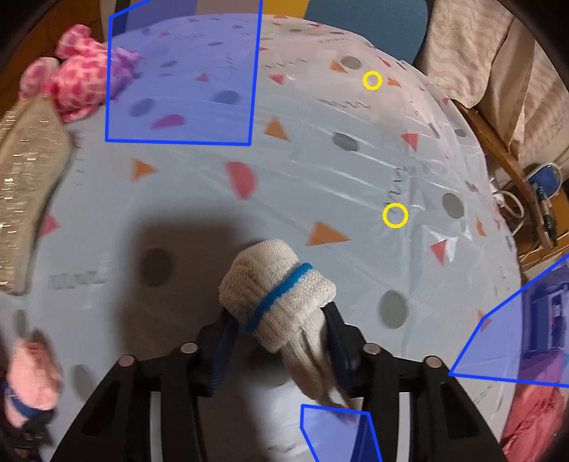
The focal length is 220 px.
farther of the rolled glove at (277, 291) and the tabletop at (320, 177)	tabletop
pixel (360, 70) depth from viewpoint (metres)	0.218
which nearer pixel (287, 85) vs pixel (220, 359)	pixel (220, 359)
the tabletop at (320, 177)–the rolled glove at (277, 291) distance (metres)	0.121
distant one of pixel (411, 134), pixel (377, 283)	pixel (411, 134)
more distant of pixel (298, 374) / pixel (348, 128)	pixel (348, 128)
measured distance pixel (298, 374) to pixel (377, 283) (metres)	0.099
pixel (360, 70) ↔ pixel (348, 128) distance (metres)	0.128
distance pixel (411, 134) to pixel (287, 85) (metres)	0.161
